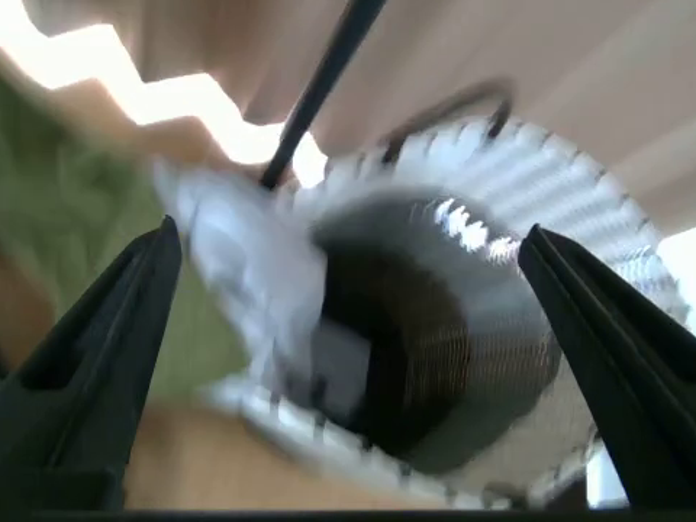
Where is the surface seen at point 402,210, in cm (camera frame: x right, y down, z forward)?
(7.4, -6.8, 64.6)

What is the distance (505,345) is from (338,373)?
0.266 meters

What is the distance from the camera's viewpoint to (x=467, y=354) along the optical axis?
758 millimetres

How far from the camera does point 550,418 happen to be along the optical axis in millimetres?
494

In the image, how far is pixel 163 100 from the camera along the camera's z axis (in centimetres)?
82.2

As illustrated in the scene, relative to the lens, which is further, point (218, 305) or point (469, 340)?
point (469, 340)

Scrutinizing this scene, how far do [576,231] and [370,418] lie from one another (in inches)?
16.88

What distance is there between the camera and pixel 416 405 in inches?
30.62

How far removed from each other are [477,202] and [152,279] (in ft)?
1.688

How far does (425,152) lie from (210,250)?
245 millimetres

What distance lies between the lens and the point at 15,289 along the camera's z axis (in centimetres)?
60.4

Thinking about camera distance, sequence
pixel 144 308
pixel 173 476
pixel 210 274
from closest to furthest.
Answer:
pixel 144 308
pixel 210 274
pixel 173 476

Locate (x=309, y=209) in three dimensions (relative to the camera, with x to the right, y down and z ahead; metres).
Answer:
(-0.032, -0.043, 0.392)

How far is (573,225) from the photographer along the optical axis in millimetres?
577

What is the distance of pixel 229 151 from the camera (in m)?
0.868

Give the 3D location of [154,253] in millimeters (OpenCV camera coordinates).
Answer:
(-57, -2, 135)

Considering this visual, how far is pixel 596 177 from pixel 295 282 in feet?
1.215

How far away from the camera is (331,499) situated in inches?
29.24

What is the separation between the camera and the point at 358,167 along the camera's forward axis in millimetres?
404

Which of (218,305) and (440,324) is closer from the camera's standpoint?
(218,305)

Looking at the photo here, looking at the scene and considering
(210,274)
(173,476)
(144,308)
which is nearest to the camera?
(144,308)

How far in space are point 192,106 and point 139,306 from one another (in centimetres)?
81.3
